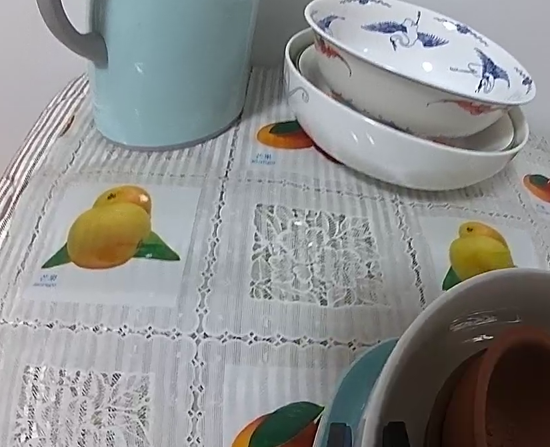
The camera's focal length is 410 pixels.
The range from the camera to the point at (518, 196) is 31.9 cm.
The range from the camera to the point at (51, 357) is 18.6 cm.
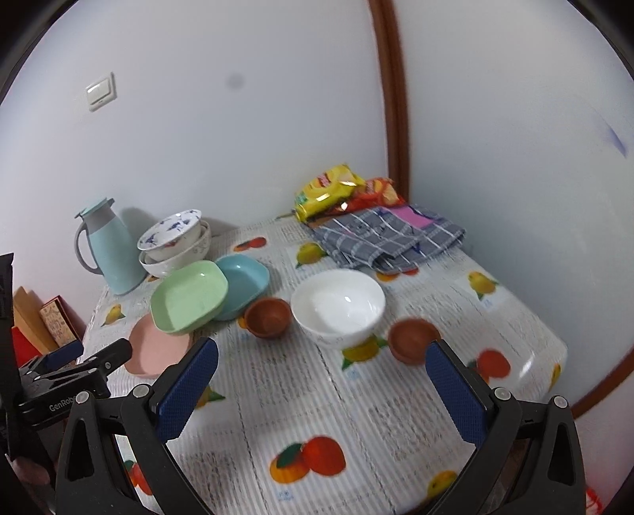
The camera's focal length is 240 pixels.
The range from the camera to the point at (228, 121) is 50.5 cm.
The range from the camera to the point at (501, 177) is 39.3 cm.
